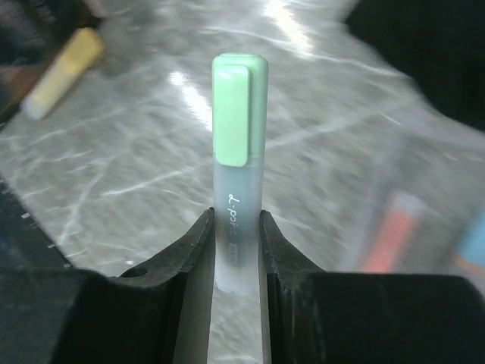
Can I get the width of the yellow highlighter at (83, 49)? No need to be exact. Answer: 3 centimeters
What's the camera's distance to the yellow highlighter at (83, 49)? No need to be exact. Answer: 27 centimeters
